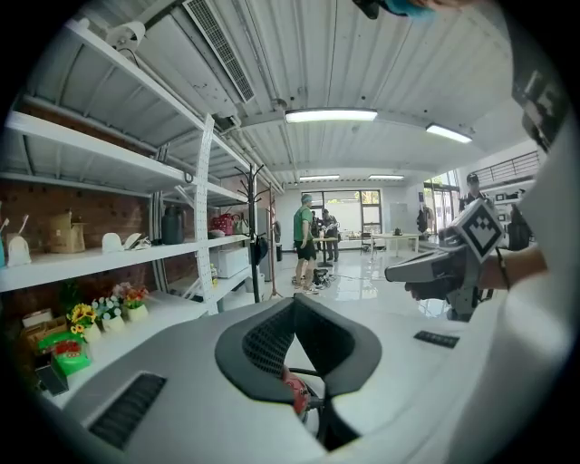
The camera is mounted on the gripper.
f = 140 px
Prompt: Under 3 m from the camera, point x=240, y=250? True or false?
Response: true

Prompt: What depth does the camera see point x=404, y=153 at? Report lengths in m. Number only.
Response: 2.64

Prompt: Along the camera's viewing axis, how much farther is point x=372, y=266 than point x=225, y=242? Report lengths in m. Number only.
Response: 1.97

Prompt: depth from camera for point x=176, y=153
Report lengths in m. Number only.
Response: 0.98

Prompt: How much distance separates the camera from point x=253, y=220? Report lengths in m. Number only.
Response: 1.26

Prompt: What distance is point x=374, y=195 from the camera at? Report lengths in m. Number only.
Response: 4.69

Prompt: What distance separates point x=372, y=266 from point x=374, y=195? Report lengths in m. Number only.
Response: 3.05

